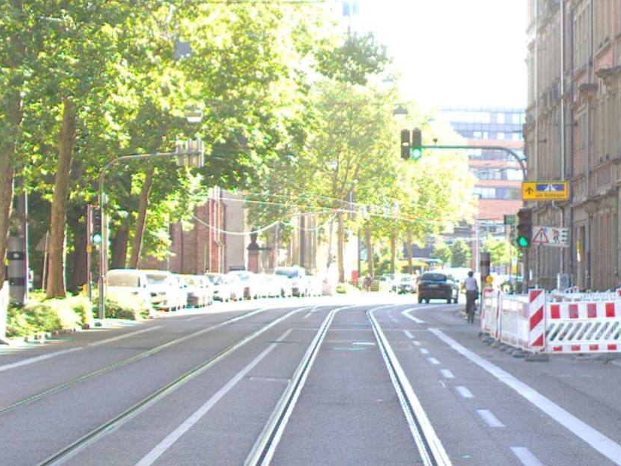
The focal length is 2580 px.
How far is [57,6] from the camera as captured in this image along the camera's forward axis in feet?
172

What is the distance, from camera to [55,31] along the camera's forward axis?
52420mm

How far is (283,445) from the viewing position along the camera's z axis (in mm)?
22769

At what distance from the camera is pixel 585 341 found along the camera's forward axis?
4550 cm

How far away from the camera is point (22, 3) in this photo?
164ft

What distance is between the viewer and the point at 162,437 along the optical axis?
2325cm

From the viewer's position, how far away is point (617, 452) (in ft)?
72.1

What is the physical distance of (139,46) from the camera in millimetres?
53119
